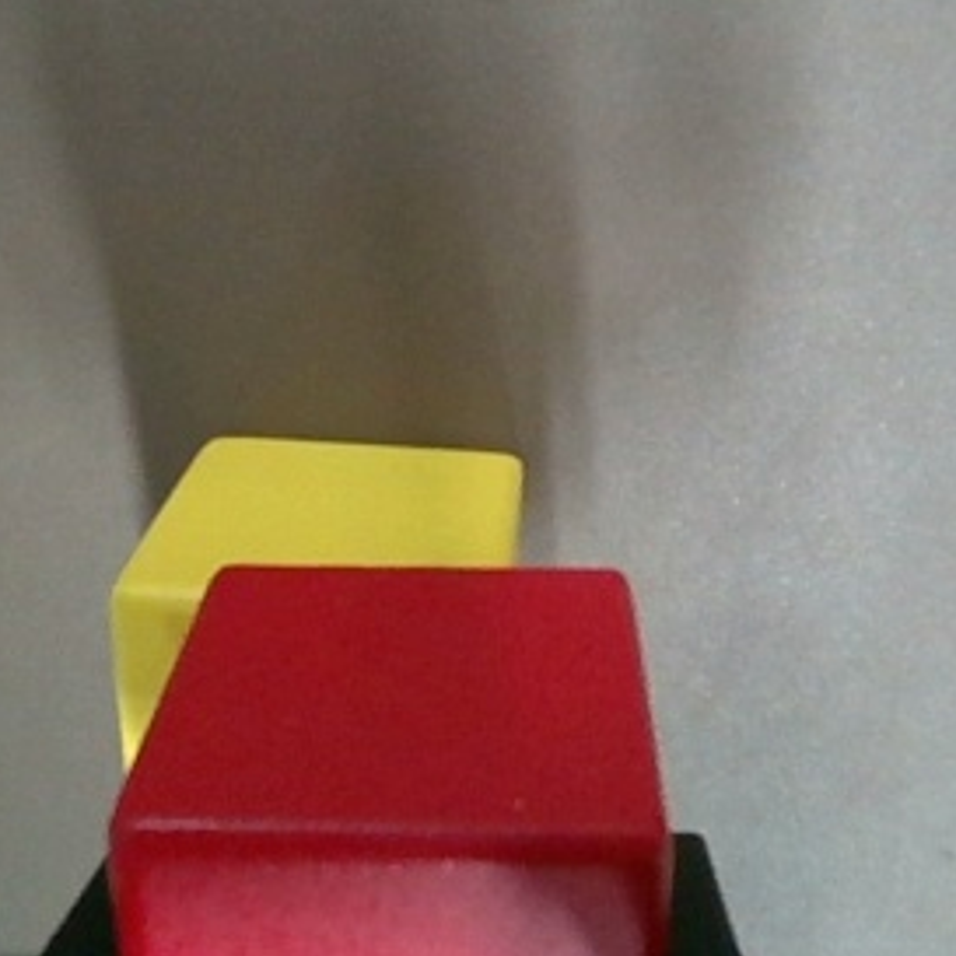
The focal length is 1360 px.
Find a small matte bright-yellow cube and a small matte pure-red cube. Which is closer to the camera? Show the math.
Small matte bright-yellow cube: pixel (316, 534), depth ~ 18.1 cm
Small matte pure-red cube: pixel (386, 894), depth ~ 11.9 cm
Depths: 11.9 < 18.1
Answer: small matte pure-red cube
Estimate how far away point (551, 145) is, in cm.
19.3
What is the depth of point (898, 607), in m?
0.22
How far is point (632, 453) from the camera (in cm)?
21.1
